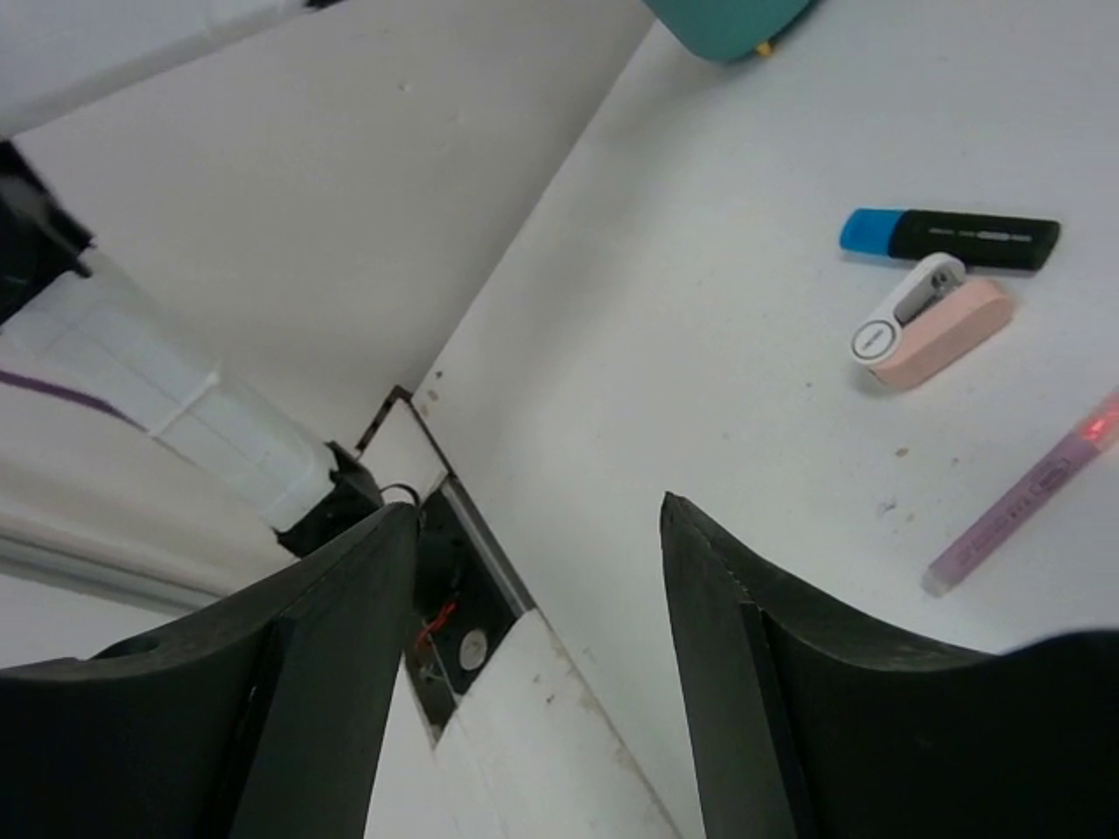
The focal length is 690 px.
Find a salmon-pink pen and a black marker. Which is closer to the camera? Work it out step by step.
Salmon-pink pen: pixel (946, 575), depth ≈ 28.2 cm
Black marker: pixel (903, 235), depth ≈ 35.2 cm
Compare the depths: 28.2 < 35.2
Closer to the camera: salmon-pink pen
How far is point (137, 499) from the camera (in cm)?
73.6
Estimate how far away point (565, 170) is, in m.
0.729
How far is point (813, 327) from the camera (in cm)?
39.0
